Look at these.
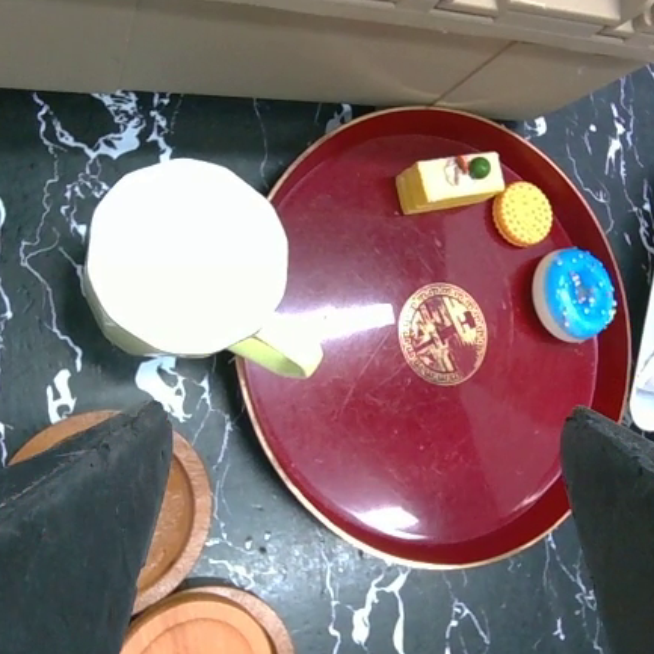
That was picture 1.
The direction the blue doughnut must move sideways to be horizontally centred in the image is left.
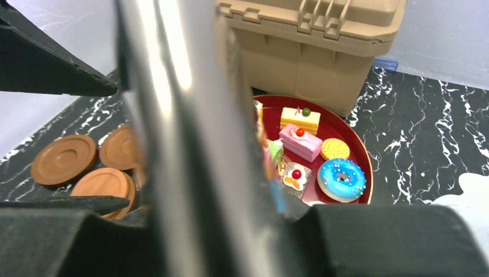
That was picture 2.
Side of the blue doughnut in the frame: right.
